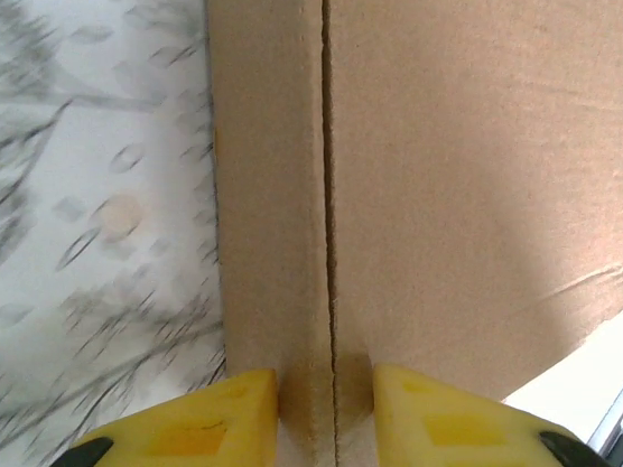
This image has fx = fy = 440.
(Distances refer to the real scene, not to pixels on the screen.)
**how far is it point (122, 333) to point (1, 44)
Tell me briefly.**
Point (122, 333) and point (1, 44) sit about 6.3 centimeters from each other.

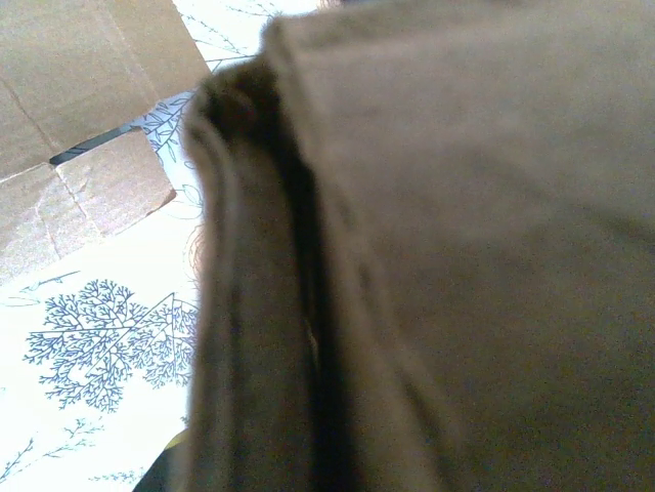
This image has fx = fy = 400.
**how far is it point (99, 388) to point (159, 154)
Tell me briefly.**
Point (99, 388) and point (159, 154) sit about 10.8 centimeters from each other.

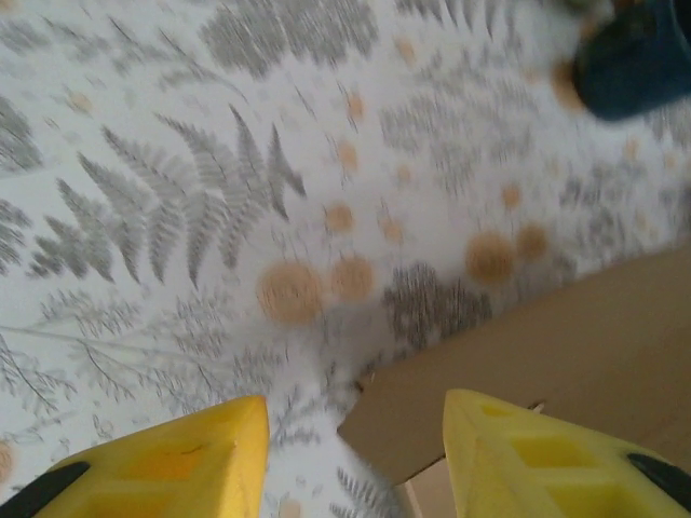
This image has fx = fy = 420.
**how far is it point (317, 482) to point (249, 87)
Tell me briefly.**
Point (317, 482) and point (249, 87) sit about 24.8 centimeters from each other.

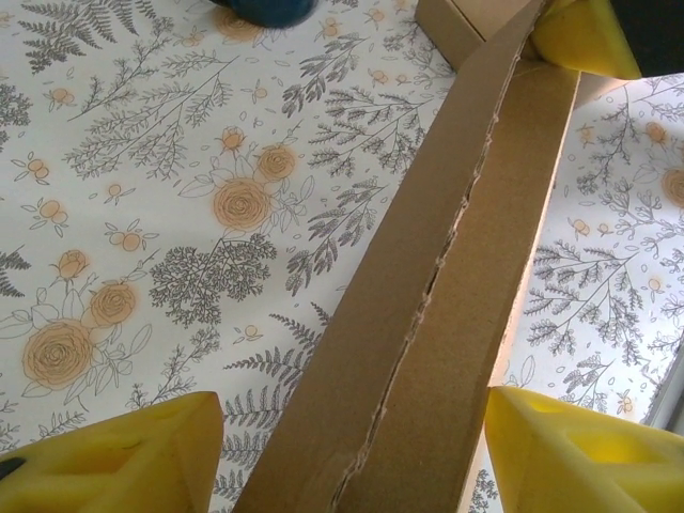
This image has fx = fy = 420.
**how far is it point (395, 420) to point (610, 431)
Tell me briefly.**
Point (395, 420) and point (610, 431) sit about 4.5 centimeters from each other.

